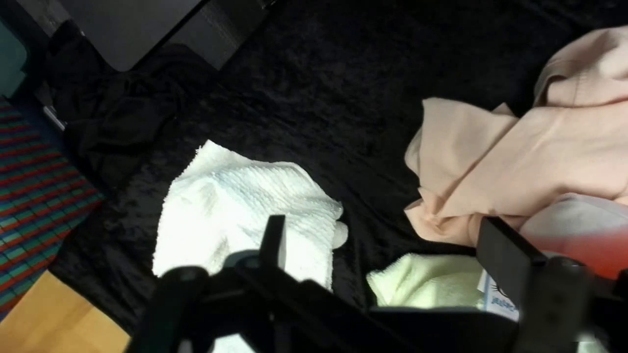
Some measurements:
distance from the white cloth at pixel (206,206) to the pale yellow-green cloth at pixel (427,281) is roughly 20.3 cm
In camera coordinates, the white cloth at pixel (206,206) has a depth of 31.3 cm.
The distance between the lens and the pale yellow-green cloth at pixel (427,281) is 31.5 cm.
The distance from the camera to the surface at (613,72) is 22.7 cm.
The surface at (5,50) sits 117.1 cm from the camera.
